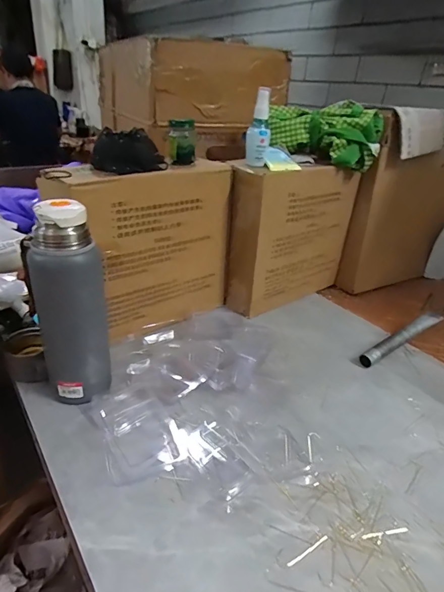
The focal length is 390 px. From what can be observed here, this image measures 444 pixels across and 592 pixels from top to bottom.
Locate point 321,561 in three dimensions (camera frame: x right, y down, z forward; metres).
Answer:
(0.095, 0.252, 0.369)

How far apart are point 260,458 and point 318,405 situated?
134 mm

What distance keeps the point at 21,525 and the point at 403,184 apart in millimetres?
984

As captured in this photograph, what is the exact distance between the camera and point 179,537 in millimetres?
383

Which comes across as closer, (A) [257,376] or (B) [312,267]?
(A) [257,376]

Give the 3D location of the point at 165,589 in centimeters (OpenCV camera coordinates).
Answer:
(-5.0, 25.8, 34.2)

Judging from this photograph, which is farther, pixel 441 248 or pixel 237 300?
pixel 441 248

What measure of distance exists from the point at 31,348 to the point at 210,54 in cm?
65.1

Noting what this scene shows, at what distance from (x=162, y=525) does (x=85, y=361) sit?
22.9 cm

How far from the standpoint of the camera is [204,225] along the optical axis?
26.75 inches

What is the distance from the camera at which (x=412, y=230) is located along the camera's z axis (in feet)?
3.017

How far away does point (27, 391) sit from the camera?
21.62 inches

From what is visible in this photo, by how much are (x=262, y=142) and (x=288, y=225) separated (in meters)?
0.154

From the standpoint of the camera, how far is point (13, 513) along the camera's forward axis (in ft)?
2.150

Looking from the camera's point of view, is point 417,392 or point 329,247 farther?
point 329,247

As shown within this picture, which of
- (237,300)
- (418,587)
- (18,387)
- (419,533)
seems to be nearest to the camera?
(418,587)

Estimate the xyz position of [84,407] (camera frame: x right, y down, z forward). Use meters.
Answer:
(-0.187, 0.151, 0.527)

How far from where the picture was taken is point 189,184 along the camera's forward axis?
617 mm

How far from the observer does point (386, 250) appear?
89.3 centimetres

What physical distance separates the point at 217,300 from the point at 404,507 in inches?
17.85

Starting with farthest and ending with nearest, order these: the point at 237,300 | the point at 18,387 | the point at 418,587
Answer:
1. the point at 237,300
2. the point at 18,387
3. the point at 418,587

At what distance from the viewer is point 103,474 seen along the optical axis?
436 mm

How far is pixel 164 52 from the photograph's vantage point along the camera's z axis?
0.743m
